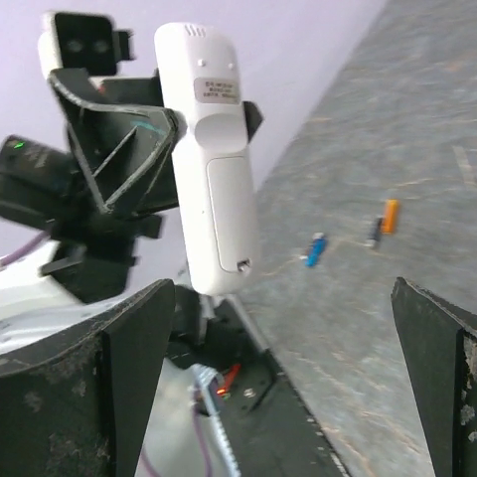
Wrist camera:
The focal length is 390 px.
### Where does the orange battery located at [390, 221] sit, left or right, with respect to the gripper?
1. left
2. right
2

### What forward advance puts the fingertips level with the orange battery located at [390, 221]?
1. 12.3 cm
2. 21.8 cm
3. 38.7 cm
2

